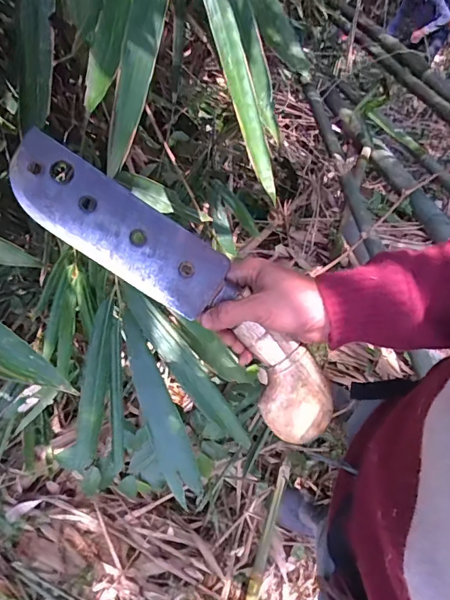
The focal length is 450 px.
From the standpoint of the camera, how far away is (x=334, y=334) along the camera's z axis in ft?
1.283

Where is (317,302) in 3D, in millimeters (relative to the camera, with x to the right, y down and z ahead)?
(79, 2, 385)

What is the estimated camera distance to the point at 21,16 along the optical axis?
27.67 inches

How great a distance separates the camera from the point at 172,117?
1732 millimetres

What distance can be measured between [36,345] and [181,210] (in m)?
0.761

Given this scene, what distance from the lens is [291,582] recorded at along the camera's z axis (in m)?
1.099

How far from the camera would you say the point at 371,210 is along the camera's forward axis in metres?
1.774

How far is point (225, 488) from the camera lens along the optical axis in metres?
1.201

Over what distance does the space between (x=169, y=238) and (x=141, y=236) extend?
0.025 m

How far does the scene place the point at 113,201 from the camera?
41.3 cm

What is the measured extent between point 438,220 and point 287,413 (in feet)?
5.153

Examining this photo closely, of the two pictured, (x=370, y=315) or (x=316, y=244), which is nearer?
(x=370, y=315)

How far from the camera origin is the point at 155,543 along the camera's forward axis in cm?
114.7

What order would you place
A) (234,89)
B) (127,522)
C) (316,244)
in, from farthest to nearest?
(316,244) > (127,522) > (234,89)

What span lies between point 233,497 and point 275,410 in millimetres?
877

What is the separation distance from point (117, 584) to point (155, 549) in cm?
11.1

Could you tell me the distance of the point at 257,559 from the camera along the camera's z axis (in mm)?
1103

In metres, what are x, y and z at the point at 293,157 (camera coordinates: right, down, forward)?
(0.294, -0.607, 1.933)

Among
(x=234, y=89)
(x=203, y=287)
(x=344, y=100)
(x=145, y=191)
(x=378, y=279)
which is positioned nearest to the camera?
(x=378, y=279)

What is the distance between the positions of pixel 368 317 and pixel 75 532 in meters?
1.162

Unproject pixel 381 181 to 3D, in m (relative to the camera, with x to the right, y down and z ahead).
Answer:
(0.758, -0.576, 2.195)

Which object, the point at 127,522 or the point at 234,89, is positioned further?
the point at 127,522

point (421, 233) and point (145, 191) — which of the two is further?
point (421, 233)
